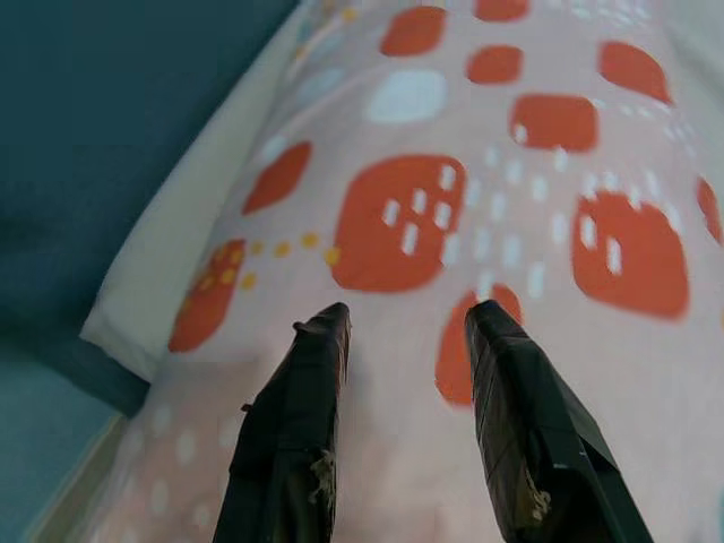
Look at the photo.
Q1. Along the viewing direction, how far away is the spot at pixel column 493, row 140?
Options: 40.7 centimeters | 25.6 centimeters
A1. 25.6 centimeters

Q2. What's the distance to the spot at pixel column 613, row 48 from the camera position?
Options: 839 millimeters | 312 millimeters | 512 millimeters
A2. 312 millimeters

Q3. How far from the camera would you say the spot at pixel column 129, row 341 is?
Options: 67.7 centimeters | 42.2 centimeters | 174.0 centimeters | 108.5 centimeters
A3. 42.2 centimeters

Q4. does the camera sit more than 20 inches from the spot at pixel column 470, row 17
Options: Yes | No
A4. No

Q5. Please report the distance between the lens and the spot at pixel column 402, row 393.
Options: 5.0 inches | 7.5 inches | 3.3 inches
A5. 7.5 inches

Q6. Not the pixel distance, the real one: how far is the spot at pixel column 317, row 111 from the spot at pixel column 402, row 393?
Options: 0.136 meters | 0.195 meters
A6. 0.195 meters

